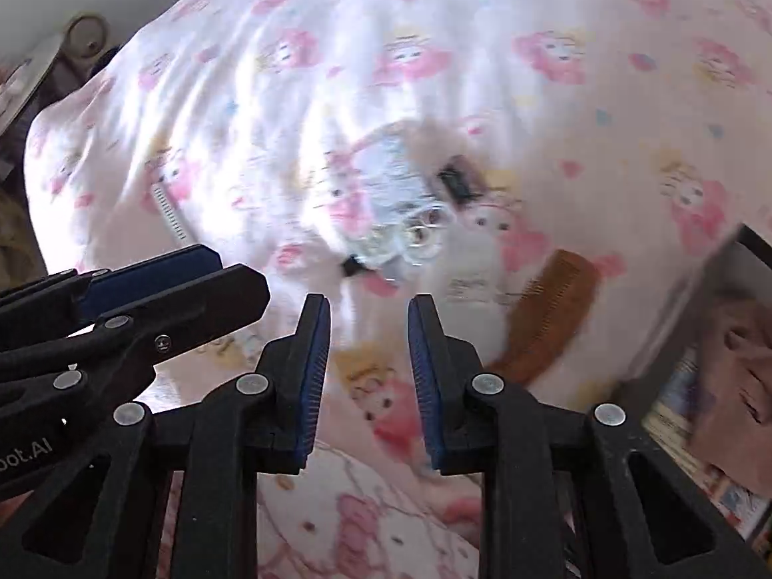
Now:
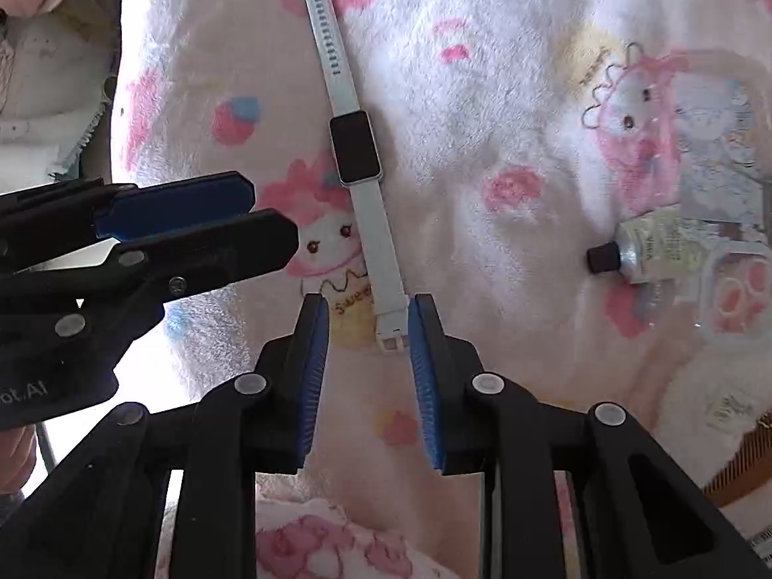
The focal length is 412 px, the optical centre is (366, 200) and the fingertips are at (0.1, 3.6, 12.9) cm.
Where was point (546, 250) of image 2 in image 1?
[317, 276]
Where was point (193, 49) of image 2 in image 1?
[100, 245]
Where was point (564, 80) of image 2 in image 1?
[297, 191]
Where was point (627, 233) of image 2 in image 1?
[356, 247]
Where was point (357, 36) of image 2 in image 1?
[188, 214]
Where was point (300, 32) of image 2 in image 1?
[158, 222]
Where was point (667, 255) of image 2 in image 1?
[384, 244]
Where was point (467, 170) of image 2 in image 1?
[262, 257]
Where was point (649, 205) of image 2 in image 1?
[364, 228]
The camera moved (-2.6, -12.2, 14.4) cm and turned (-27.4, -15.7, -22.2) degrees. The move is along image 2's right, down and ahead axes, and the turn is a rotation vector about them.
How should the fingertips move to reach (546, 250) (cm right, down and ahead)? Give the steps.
Match in image 1: (317, 276)
Lens distortion: small
Corrected for the turn = (317, 276) rotated by (27.4, 15.7, 22.2) degrees = (444, 76)
Disparity in y = 76 - 250 = -174 px
Pixels from centre = 76 - 200 = -124 px
Depth = (focal length · move down - pixels from centre · move ahead) / disparity = (412 · (-12.2) - (-124) · 14.4) / (-174) = (-5026.4 - (-1785.6)) / (-174) = -3240.8 / (-174) = 18.6 cm
Right of the camera ≈ 8.8 cm
Down from the camera ≈ 2.4 cm
Offset = (right, down, depth) - fingertips = (8.8, 2.4, 18.6) - (0.1, 3.6, 12.9) = (8.7, -1.2, 5.7) cm
Between the fingers? no
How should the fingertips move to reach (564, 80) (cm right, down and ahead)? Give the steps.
Match in image 1: (297, 191)
Lens distortion: too large to triangulate
Depth ≈ 18.3 cm
Right of the camera ≈ 9.9 cm
Down from the camera ≈ -6.0 cm
Offset = (right, down, depth) - fingertips = (9.9, -6.0, 18.3) - (0.1, 3.6, 12.9) = (9.8, -9.6, 5.4) cm
Between the fingers? no
